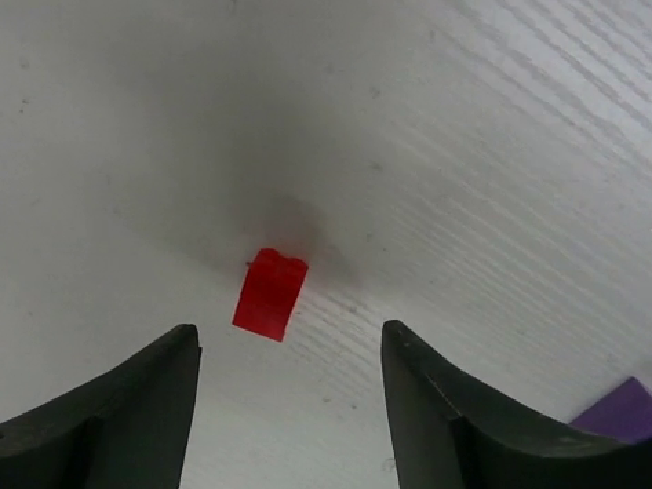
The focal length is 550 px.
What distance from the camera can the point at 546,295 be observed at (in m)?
0.161

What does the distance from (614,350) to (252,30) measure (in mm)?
139

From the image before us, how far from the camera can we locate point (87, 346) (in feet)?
0.602

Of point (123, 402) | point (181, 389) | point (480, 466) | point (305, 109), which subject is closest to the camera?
point (480, 466)

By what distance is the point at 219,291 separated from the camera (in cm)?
17.1

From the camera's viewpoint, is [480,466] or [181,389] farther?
[181,389]

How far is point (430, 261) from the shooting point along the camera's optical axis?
0.160 meters

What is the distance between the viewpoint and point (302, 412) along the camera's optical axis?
7.23 inches

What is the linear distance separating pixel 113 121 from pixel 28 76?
0.027m

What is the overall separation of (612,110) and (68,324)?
0.579ft

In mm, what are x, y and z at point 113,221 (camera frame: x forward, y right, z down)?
(166, -65, -7)

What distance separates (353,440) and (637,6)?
0.150 m

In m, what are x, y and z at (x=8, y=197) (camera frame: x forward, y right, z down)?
(0.167, -0.099, -0.015)

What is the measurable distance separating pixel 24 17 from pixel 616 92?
0.520 feet

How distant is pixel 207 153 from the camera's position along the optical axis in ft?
0.512

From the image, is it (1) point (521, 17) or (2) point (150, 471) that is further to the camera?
(1) point (521, 17)

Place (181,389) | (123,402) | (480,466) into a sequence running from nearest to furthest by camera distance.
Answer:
(480,466) → (123,402) → (181,389)

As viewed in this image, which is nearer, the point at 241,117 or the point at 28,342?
the point at 241,117

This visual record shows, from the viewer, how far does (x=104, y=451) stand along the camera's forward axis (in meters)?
0.080

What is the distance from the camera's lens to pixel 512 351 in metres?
0.168

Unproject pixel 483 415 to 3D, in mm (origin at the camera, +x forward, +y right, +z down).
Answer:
(82, 24, 26)

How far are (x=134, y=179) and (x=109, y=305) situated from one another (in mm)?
45

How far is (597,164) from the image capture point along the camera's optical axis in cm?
14.7
